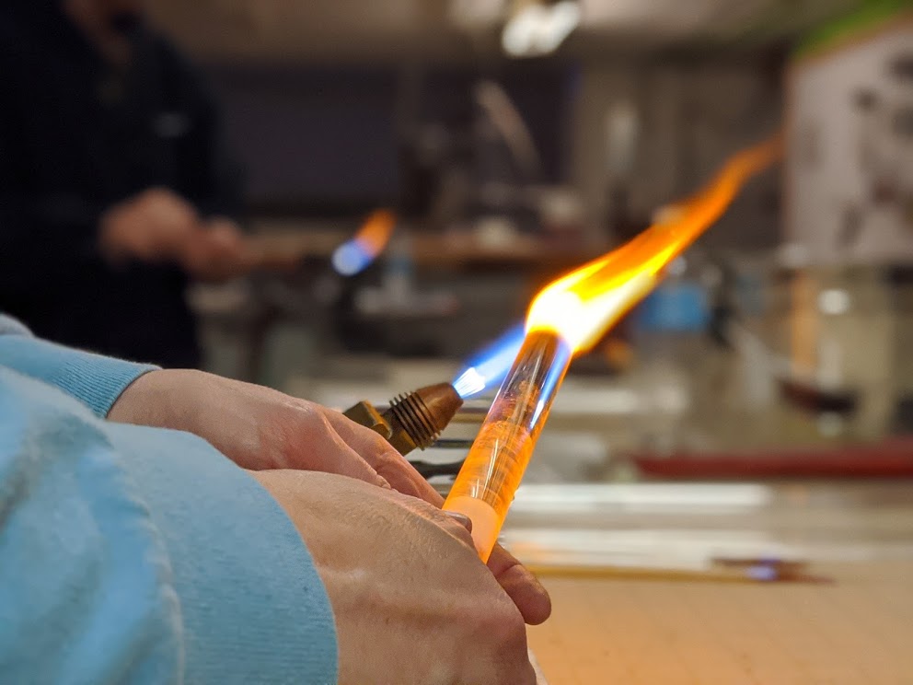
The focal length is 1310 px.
Question: what depth is the yellow flame at (639, 258) at
[cm]
Answer: 60.5 cm

Question: Tell me the distance between the camera and the torch nozzle at (411, 416). [cm]
Answer: 53.3 cm

Question: What's farther from the viewpoint: the surface at (344, 566) or the surface at (353, 449)?
Answer: the surface at (353, 449)

Question: Looking at this photo, what's the depth of the surface at (86, 491)? [cm]
Answer: 40.6 cm

